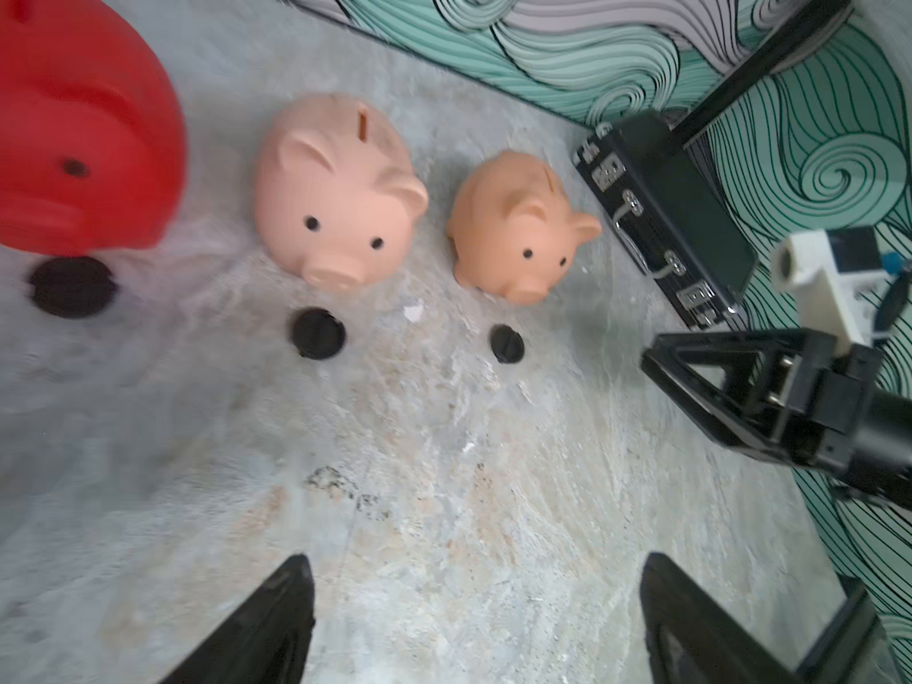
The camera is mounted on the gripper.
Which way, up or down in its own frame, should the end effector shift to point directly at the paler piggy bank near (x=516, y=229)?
Up
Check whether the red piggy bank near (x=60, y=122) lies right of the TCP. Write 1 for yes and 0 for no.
0
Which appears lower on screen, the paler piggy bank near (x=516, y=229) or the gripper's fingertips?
The gripper's fingertips
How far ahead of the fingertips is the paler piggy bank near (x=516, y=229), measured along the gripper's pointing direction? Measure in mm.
232 millimetres
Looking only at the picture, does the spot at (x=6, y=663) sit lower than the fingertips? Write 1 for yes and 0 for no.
1
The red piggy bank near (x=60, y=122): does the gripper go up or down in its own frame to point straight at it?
Up
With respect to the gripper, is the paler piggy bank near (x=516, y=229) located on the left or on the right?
Right
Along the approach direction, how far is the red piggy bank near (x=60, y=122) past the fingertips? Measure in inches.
4.3 inches
